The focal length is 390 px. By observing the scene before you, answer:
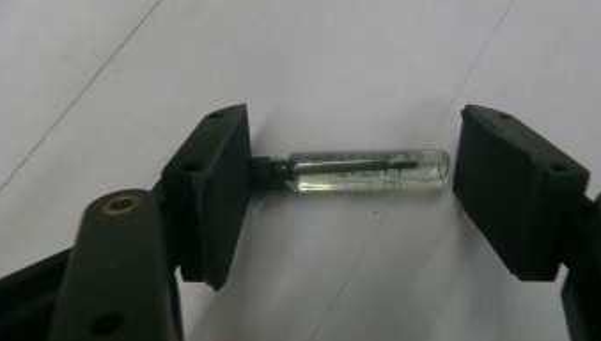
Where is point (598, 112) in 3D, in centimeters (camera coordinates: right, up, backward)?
(8.9, 1.7, -10.7)

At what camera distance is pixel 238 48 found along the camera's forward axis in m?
0.12

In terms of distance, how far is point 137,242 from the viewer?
64 mm

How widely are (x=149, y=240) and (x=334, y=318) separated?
0.178ft

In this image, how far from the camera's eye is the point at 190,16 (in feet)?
0.40

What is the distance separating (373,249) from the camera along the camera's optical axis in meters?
0.10

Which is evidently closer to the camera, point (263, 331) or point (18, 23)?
point (263, 331)

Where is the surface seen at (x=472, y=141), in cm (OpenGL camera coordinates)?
(4.1, 0.7, -8.9)

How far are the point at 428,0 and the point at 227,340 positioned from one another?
114 millimetres

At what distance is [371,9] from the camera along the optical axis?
118 millimetres

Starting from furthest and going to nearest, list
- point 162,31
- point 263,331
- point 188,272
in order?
point 162,31 > point 263,331 > point 188,272

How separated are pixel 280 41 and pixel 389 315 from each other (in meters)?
0.08

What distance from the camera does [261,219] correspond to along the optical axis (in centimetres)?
10.5

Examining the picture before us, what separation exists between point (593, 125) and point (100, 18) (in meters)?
0.15

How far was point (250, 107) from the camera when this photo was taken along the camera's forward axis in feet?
0.37

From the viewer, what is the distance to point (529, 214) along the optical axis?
0.230ft

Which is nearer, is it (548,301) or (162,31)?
(548,301)

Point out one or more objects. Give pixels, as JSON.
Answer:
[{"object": "small glass vial", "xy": [367, 173]}]
